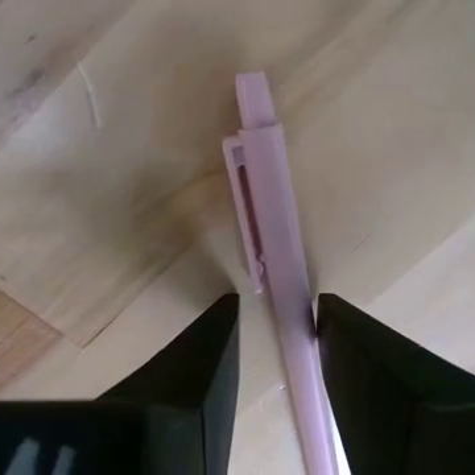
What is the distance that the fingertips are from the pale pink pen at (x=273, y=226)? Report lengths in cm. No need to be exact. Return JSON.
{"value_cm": 2}

